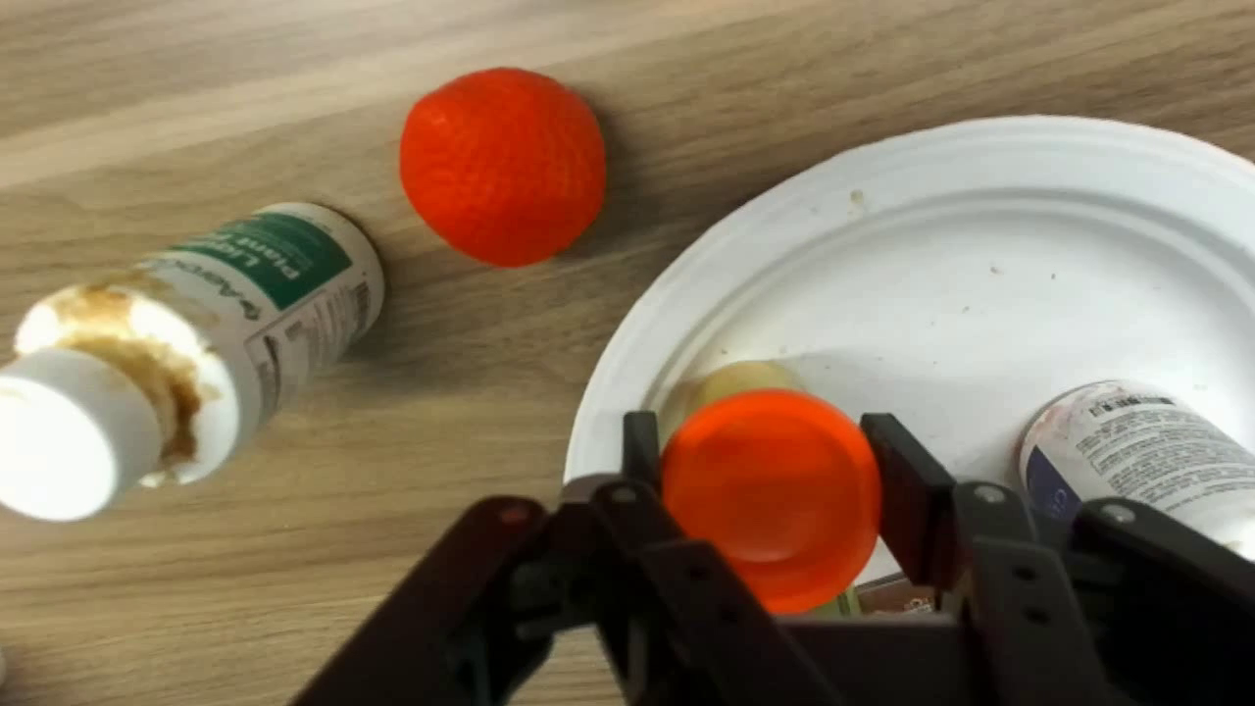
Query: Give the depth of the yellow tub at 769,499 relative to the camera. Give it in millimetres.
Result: 158 millimetres
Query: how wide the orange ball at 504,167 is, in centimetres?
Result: 4.3 centimetres
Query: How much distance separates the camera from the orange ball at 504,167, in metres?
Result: 0.143 metres
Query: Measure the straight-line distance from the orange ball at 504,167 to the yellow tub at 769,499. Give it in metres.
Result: 0.090 metres
